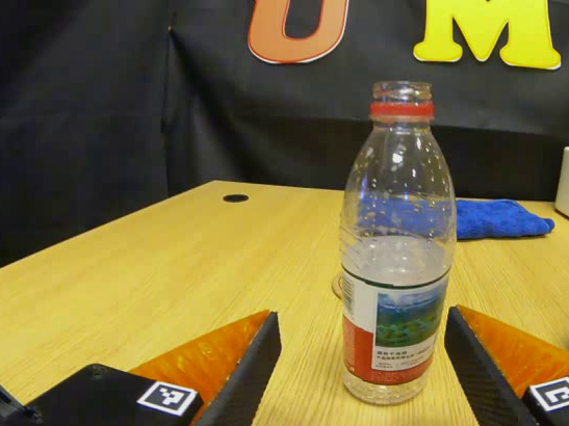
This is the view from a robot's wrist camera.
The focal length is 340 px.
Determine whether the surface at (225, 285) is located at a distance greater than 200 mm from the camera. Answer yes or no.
Yes

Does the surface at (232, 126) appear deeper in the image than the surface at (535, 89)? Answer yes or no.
Yes

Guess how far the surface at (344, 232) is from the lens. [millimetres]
144 mm

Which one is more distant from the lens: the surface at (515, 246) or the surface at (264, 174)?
The surface at (264, 174)

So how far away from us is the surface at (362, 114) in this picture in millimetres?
640 mm

